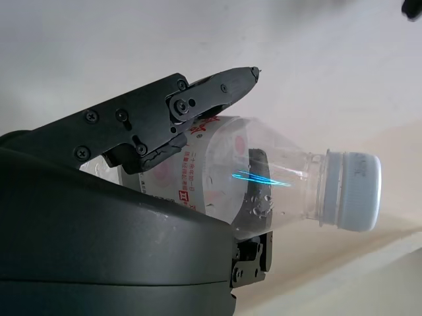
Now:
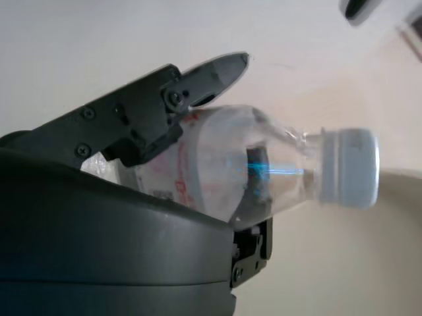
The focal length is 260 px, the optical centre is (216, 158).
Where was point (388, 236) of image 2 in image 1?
out of view
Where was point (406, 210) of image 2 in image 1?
out of view
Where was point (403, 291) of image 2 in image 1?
out of view
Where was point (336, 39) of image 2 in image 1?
out of view
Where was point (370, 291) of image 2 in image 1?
out of view
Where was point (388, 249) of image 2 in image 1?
out of view
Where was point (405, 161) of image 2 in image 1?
out of view
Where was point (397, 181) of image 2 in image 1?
out of view
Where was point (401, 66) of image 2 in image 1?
out of view
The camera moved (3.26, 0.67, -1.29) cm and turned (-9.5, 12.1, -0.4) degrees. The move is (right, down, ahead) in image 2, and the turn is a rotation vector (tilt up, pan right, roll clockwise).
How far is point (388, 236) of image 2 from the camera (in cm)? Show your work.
Same point in image 1: out of view, so can't triangulate
Depth by eye: about 76.1 cm
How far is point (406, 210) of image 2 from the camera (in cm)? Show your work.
Same point in image 1: out of view, so can't triangulate
Depth by eye: about 77.2 cm
